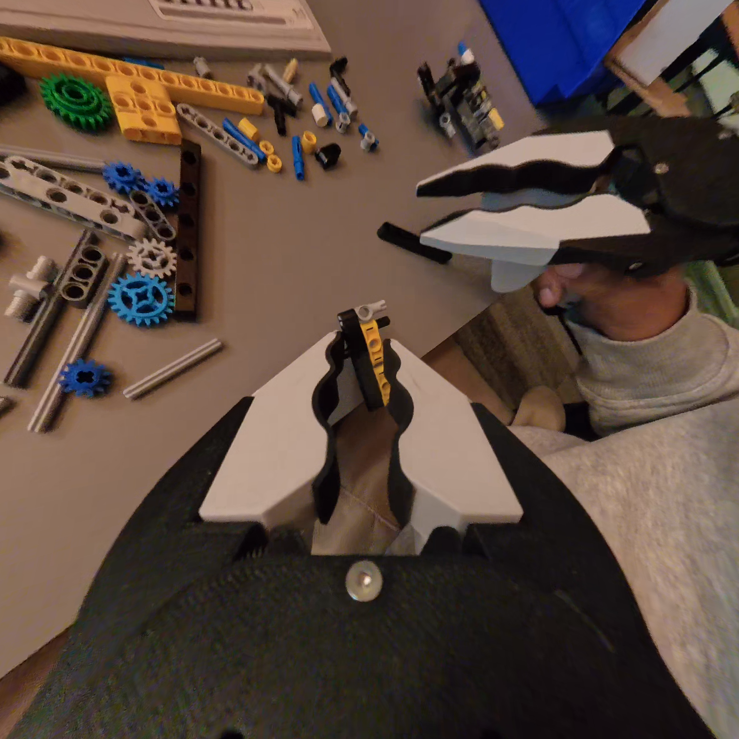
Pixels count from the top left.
distance camera the table near (280,248)
approximately 16 cm
Can you tell how far the small black-and-yellow beam assembly near (371,360) is from the camera?
approximately 15 cm
Estimate the distance that separates the small black-and-yellow beam assembly near (371,360) and the table near (280,248).
approximately 8 cm
In three-dimensional space, how far apart are the surface at (163,132) and the surface at (379,344)?
approximately 14 cm
Pick the farther one: the surface at (271,56) or the surface at (344,649).
the surface at (271,56)
Depth estimate for the surface at (163,132), please.
approximately 14 cm
Is it more than 38 cm from the camera to the surface at (539,284)? Yes or no?
no
